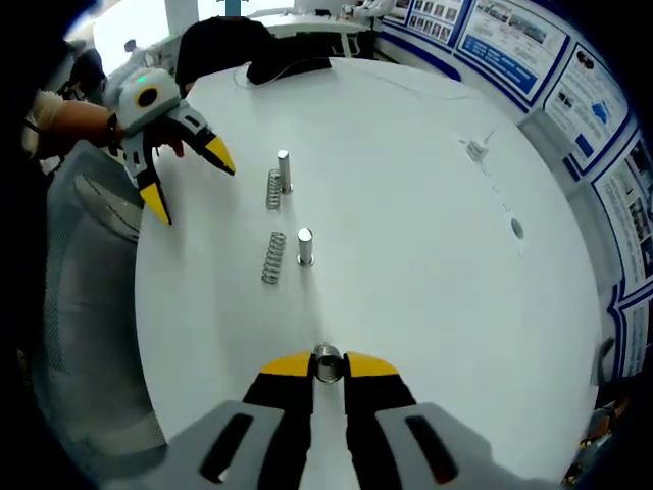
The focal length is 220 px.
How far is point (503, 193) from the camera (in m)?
0.311
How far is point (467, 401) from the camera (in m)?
0.171
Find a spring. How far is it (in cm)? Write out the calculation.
Pixel: (278, 239)
Endpoints: (269, 283), (279, 232)
Apparent size = √((279 − 269)² + (283 − 232)²) = 52 px
Physical size ≈ 5.4 cm
Depth = focal length × physical size / apparent size = 220 × 5.4 / 52 = 22.8 cm
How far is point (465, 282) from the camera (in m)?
0.230
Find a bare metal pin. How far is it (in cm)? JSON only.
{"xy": [304, 235], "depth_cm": 16.7}
